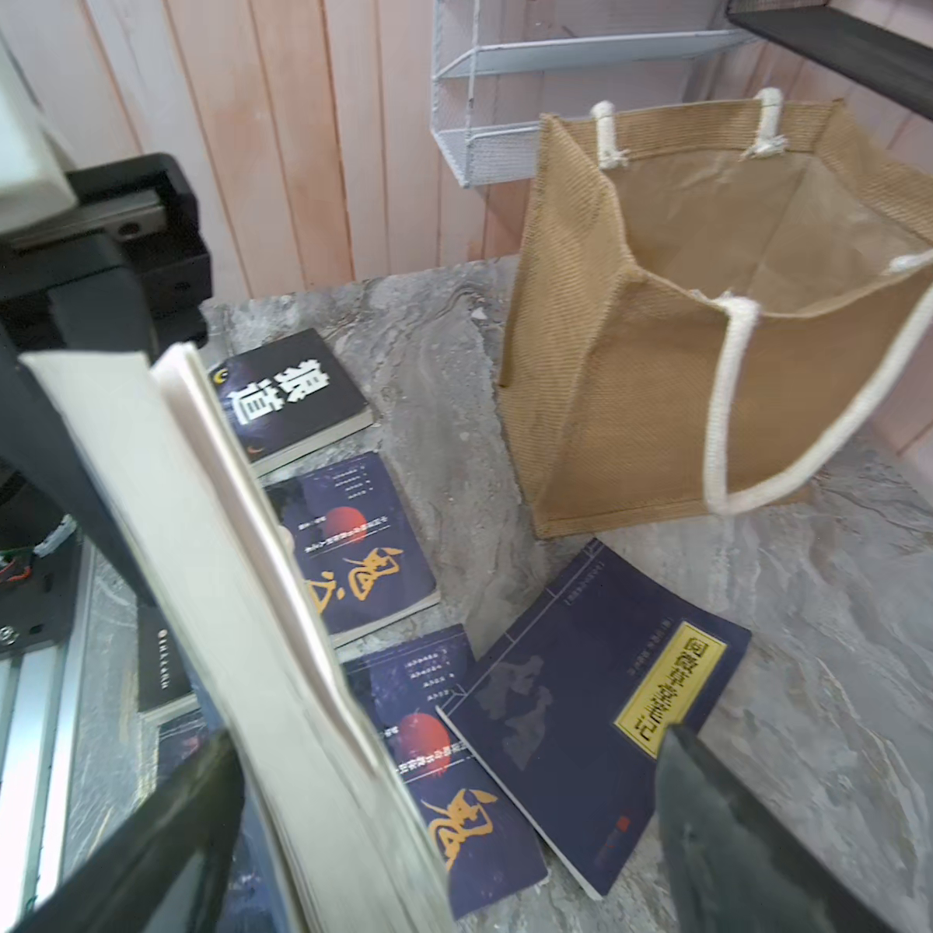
Operator: From the camera's view, to sweep the navy book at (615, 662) away from the gripper, do you sweep to the left? Return JSON.
Robot: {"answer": "no"}
Operator: Relative to the navy book, does the gripper go toward or away from it when sliding slightly right in the camera's view? Return JSON.
Robot: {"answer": "toward"}
